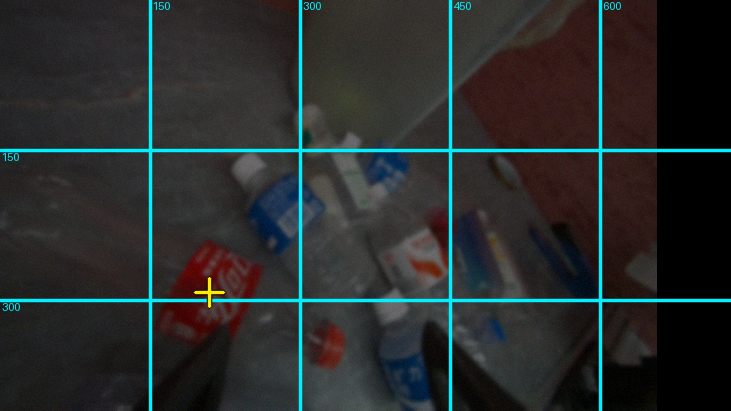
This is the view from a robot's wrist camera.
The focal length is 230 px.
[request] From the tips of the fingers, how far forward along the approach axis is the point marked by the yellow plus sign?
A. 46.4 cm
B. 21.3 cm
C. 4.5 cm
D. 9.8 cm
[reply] C
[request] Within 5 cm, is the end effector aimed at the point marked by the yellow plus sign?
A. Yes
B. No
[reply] B
